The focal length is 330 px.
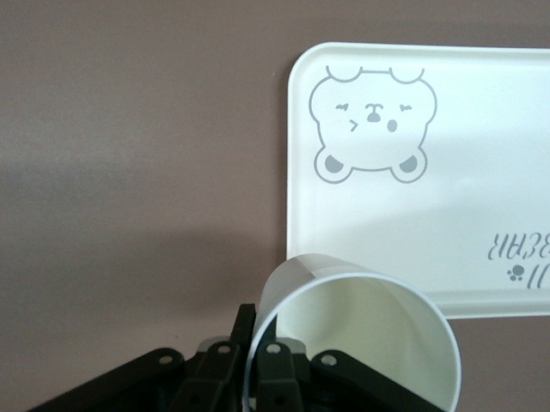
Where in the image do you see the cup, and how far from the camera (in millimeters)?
(356,342), 207 millimeters

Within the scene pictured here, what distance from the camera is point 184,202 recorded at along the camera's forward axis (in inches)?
10.38

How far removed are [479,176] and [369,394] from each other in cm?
24.6

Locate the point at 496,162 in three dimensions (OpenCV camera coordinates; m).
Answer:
(0.183, -0.039, 0.277)

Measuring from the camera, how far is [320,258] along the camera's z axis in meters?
0.212

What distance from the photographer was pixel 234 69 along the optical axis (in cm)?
25.1

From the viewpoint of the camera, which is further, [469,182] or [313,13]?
[469,182]

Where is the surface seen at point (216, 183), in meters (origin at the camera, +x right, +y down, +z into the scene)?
(-0.049, -0.021, 0.263)

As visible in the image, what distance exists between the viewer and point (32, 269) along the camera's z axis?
0.263m

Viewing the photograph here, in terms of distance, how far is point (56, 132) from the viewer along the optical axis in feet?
0.814

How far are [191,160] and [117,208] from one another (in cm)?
7.0

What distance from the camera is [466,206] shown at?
0.281 meters

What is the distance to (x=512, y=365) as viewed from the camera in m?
0.311

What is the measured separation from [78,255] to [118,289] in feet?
0.135

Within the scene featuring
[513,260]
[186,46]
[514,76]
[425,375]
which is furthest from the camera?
[513,260]

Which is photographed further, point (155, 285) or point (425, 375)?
point (155, 285)

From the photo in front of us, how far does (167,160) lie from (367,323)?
0.186 metres

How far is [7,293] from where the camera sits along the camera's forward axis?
0.265m
